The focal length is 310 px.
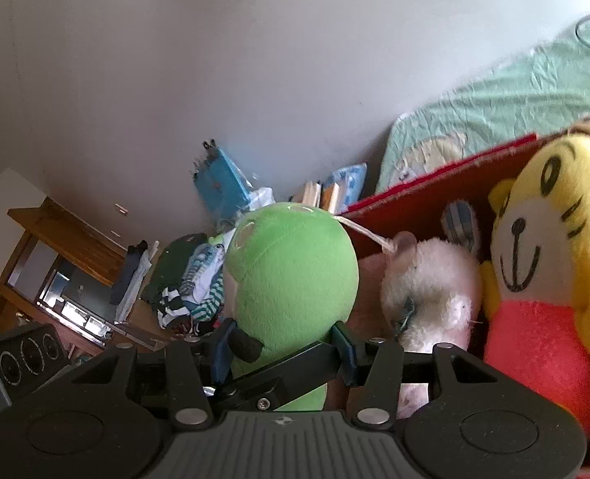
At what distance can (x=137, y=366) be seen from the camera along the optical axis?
0.249ft

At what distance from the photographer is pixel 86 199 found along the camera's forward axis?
161.5cm

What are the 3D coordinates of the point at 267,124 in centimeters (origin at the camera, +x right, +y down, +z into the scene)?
(-6.5, -28.6, 73.4)

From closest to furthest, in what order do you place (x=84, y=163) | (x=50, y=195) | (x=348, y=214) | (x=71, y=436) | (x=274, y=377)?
1. (x=71, y=436)
2. (x=274, y=377)
3. (x=348, y=214)
4. (x=84, y=163)
5. (x=50, y=195)

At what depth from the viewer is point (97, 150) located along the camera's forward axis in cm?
109.9

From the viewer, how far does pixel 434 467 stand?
0.130ft

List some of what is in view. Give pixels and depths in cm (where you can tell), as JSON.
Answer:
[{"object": "yellow tiger plush", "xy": [555, 247]}, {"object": "green plush", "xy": [293, 272], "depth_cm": 12.4}, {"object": "wooden cabinet", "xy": [56, 239], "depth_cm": 151.3}, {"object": "white plush", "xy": [430, 293], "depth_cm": 17.6}, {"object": "red box", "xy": [430, 178], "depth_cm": 21.8}]

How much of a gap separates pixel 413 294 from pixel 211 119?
75.6 centimetres

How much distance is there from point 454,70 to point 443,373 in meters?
0.574

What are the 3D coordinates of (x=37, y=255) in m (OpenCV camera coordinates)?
(-3.136, 0.160, 2.823)

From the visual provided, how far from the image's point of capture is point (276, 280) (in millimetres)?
123

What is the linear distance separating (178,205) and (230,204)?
1.509 feet

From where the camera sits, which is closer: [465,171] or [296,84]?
[465,171]

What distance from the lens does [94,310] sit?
3279 mm

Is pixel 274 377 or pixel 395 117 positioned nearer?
pixel 274 377

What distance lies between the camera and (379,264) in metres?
0.249

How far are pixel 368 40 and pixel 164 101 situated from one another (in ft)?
1.902

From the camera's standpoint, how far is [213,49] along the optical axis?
1.920 ft
